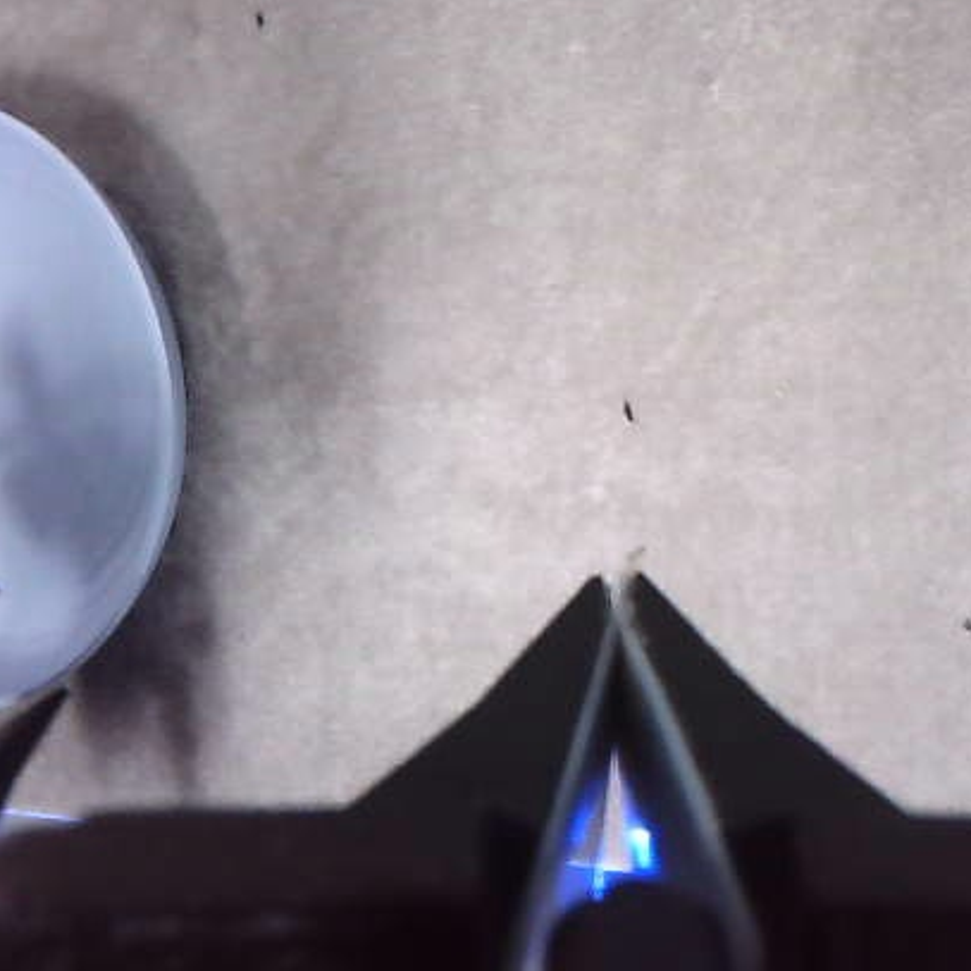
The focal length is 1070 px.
> Check whether the plate located at (13,385) lies right of the TCP. (Y/N)
N.
> How much further along its pointing direction must the tool tip go to reach the level of the plate located at (13,385) in cm? Just the number.
23.9
